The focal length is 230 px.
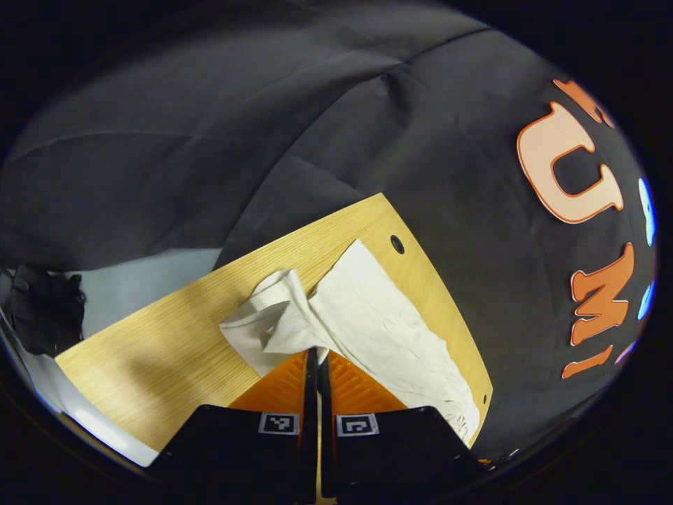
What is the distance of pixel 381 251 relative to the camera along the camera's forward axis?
528 mm

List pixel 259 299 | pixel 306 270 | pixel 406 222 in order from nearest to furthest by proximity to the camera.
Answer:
pixel 259 299
pixel 306 270
pixel 406 222

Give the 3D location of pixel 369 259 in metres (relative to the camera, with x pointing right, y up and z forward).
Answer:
(0.067, -0.017, 0.452)

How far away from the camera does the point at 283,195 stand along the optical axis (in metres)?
0.618

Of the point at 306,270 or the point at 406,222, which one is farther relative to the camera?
the point at 406,222

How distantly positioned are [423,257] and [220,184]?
66.8 cm

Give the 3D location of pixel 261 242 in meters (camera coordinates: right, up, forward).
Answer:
(-0.251, 0.039, 0.716)

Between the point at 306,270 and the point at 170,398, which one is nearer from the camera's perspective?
the point at 170,398

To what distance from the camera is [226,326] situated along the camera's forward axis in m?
0.187

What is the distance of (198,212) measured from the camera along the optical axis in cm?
57.0

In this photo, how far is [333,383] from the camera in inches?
3.83

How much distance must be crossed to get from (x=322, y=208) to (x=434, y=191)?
350 millimetres

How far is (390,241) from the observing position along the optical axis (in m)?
0.583

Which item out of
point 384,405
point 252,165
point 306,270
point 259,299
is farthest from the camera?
point 252,165

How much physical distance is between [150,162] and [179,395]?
0.477 meters

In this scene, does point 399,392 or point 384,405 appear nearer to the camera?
point 384,405

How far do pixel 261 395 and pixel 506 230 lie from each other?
2.367 ft

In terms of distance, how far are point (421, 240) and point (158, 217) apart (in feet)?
2.702

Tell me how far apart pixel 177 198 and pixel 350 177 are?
50.7 cm

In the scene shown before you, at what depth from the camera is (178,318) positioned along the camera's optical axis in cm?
17.3

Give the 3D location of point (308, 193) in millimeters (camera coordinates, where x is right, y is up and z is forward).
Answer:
(-80, 193, 626)

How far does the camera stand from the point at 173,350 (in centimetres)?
15.3

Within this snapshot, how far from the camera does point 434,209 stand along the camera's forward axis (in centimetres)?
64.4
